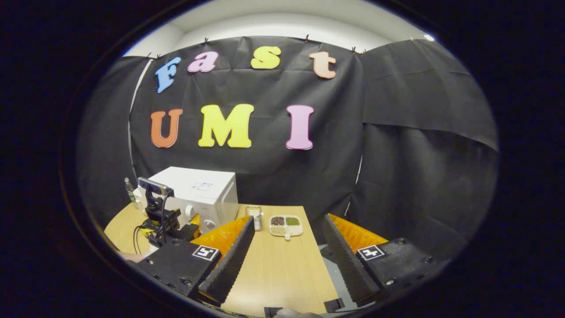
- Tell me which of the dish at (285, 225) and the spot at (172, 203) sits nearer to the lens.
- The spot at (172, 203).
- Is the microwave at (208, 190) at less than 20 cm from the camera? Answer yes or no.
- No.
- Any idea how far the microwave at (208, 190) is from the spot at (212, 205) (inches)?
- 3.9 in.
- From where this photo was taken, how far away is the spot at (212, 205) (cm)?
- 39.9 cm.
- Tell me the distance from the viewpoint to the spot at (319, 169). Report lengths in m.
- 0.904 m.
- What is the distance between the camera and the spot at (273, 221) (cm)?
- 65.8 cm.
